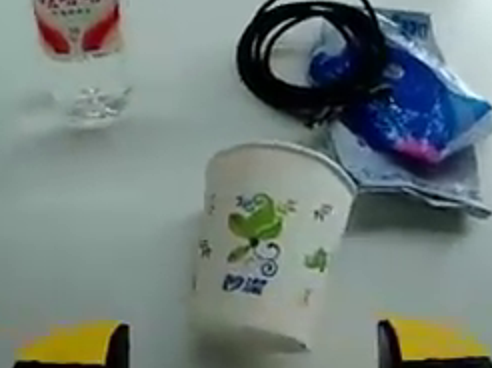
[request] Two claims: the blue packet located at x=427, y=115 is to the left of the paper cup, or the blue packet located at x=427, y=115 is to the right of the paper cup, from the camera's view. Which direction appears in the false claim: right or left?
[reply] left
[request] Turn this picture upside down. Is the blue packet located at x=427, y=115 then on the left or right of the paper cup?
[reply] left
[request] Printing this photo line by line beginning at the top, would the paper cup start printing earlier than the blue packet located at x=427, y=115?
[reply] no
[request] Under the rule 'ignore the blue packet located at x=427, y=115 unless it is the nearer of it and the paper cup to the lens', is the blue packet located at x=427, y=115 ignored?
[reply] yes
